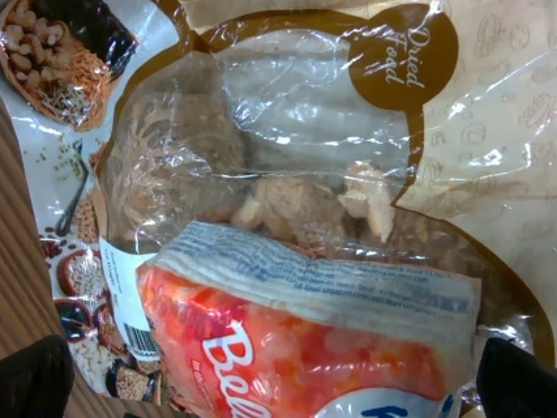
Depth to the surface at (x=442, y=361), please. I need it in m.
around 0.077 meters
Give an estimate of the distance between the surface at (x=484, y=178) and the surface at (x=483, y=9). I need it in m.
around 0.037 meters
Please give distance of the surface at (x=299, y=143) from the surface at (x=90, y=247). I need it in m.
around 0.071 meters
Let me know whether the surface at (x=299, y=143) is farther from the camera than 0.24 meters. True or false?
false
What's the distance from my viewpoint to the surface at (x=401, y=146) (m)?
around 0.101 meters
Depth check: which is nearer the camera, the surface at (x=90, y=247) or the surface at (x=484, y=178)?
the surface at (x=484, y=178)
